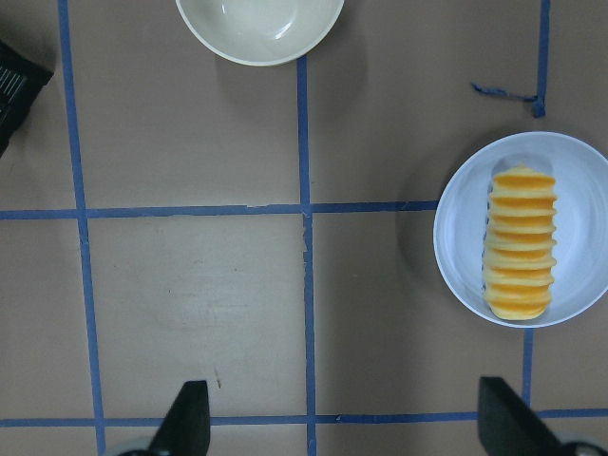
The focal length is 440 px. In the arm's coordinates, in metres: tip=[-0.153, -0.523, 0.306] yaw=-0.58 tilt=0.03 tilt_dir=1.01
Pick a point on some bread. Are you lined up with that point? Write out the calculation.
Bread: at (518, 244)
Going straight down, the gripper lands at: (320, 257)
Error right in the picture: about 0.189 m
Error up in the picture: about 0.016 m
Picture right, in the arm's axes = (cos(yaw), sin(yaw)) = (cos(-0.58), sin(-0.58)) = (0.836, -0.548)
Picture up, in the arm's axes = (-sin(yaw), cos(yaw)) = (0.548, 0.836)
Move = error right * picture right + error up * picture up = 0.189 * (0.836, -0.548) + 0.016 * (0.548, 0.836) = (0.167, -0.090) m
Target = tip + move = (-0.153, -0.523) + (0.167, -0.090) = (0.014, -0.613) m
Length of the move = sqrt(0.167^2 + (-0.090)^2) = 0.190 m
Lined up (within 0.02 m)? 0.190 >= 0.02, so no
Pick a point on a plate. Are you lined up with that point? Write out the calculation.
Plate: at (560, 156)
Going straight down, the gripper lands at: (320, 257)
Error right in the picture: about 0.244 m
Error up in the picture: about 0.101 m
Picture right, in the arm's axes = (cos(yaw), sin(yaw)) = (cos(-0.58), sin(-0.58)) = (0.836, -0.548)
Picture up, in the arm's axes = (-sin(yaw), cos(yaw)) = (0.548, 0.836)
Move = error right * picture right + error up * picture up = 0.244 * (0.836, -0.548) + 0.101 * (0.548, 0.836) = (0.259, -0.049) m
Target = tip + move = (-0.153, -0.523) + (0.259, -0.049) = (0.106, -0.572) m
Length of the move = sqrt(0.259^2 + (-0.049)^2) = 0.264 m
Lined up (within 0.02 m)? 0.264 >= 0.02, so no
